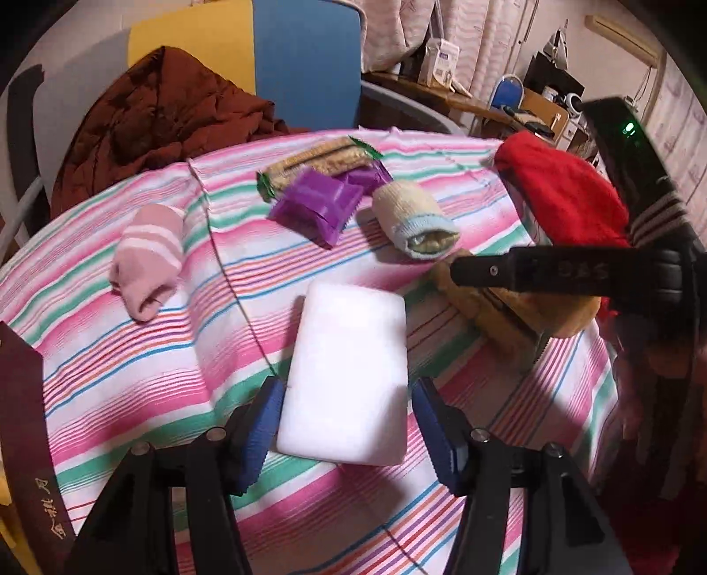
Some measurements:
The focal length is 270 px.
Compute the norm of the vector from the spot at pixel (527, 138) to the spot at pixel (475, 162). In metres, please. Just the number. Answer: 0.114
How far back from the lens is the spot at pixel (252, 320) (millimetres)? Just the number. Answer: 153
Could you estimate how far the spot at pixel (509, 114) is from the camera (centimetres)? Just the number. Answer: 111.1
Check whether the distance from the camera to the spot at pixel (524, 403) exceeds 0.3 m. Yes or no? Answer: No
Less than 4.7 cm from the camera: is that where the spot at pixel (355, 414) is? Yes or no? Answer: No
